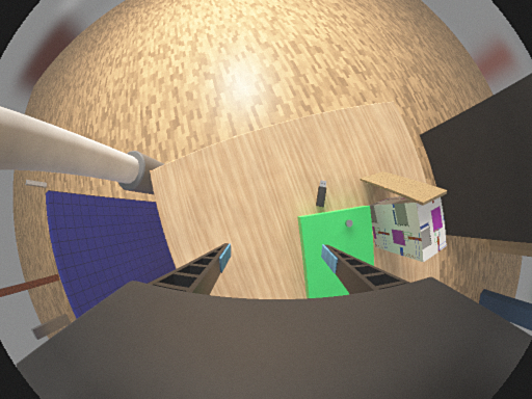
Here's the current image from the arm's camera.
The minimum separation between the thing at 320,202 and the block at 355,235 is 1.0 centimeters.
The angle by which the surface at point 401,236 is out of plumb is 0 deg.
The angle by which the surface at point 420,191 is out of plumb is 20 deg.
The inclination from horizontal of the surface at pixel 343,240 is 0 deg.
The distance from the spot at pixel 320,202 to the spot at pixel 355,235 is 9.0 centimeters.
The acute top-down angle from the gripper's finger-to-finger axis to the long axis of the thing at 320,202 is 81 deg.
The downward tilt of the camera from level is 87 deg.
